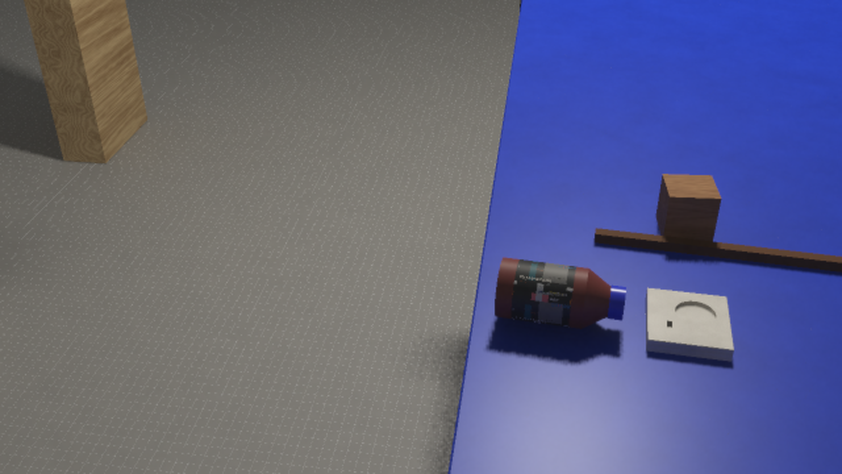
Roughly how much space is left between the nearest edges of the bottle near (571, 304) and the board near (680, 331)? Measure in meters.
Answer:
about 0.022 m
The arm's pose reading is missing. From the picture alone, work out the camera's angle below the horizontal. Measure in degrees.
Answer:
about 32°
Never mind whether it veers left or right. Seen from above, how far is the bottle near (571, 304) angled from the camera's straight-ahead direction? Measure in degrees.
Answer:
about 76°
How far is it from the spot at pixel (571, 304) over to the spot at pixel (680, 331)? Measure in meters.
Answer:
about 0.100 m
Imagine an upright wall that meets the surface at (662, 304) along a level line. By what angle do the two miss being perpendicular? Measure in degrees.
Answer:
about 0°
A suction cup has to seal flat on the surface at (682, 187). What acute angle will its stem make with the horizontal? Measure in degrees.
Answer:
about 90°
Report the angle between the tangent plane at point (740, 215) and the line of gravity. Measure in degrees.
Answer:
about 90°
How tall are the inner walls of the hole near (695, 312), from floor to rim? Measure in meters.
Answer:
about 0.003 m
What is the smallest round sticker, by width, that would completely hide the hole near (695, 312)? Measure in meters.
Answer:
about 0.036 m
